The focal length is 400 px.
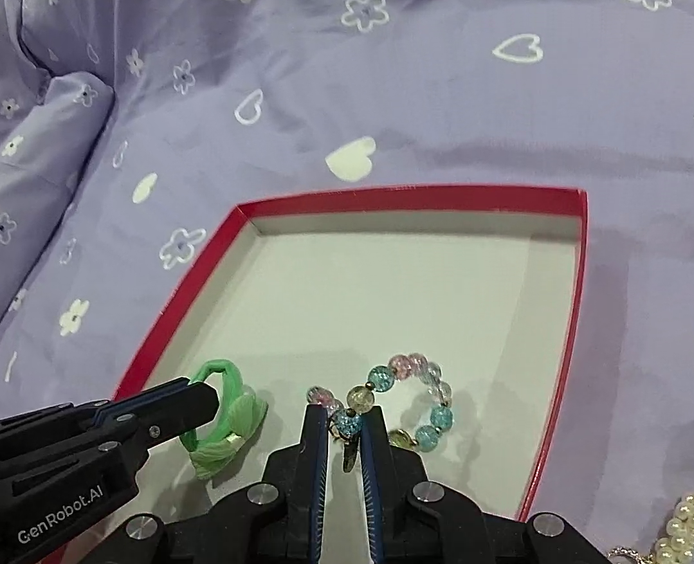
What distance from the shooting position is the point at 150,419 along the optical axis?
0.453 ft

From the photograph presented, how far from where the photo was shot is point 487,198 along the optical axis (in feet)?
0.543

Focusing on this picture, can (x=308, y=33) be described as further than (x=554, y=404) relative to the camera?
Yes

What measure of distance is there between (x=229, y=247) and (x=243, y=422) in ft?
0.424

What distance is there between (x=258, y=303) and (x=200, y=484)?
106 millimetres

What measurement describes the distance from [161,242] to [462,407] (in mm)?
272

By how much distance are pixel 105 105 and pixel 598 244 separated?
2.240 feet

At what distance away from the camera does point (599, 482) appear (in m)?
0.097

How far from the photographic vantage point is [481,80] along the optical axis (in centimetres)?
22.6

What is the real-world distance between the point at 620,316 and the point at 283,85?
31.4 centimetres

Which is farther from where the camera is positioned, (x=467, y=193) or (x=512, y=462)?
(x=467, y=193)

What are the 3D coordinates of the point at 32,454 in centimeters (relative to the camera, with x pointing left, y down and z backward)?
(10.2, 5.4, -8.9)

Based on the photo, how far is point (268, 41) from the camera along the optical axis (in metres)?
0.330

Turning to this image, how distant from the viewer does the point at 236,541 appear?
58 millimetres

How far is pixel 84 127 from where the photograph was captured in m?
0.494

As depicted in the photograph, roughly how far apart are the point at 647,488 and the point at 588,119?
7.18 inches

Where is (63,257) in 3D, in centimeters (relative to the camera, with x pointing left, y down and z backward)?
(35.5, -3.8, -40.6)

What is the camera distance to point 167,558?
56 mm

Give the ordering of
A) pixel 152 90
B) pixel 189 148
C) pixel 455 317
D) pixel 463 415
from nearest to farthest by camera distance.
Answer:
pixel 463 415
pixel 455 317
pixel 189 148
pixel 152 90

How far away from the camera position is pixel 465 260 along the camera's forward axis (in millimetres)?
176

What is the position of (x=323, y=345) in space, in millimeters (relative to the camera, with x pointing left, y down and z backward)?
(11, 30, -184)

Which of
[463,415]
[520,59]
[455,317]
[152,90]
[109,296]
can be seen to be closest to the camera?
[463,415]

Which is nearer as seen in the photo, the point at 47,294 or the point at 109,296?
the point at 109,296
